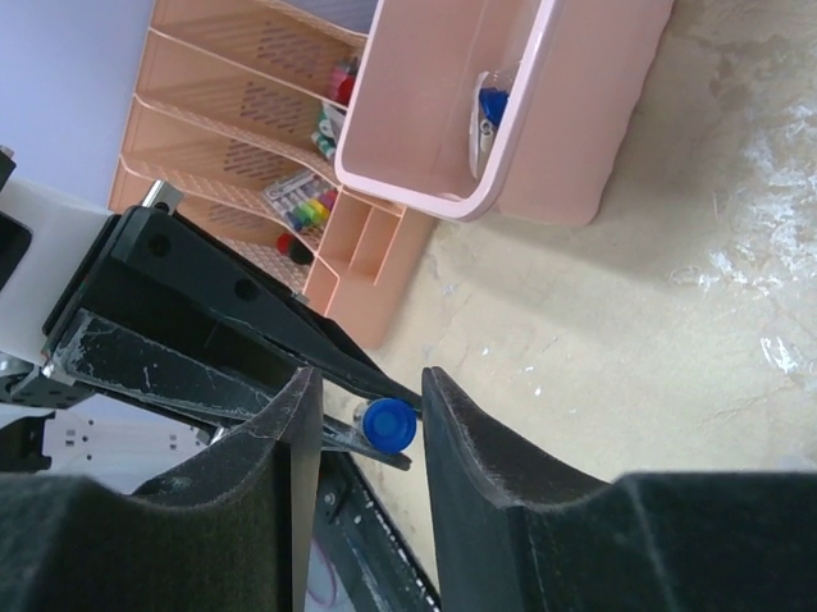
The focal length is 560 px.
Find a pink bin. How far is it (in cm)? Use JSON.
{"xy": [580, 44], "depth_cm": 35.3}
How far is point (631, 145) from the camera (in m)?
0.430
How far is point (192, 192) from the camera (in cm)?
73.4
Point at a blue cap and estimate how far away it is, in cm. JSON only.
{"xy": [388, 423], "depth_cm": 13.7}
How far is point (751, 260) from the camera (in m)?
0.354
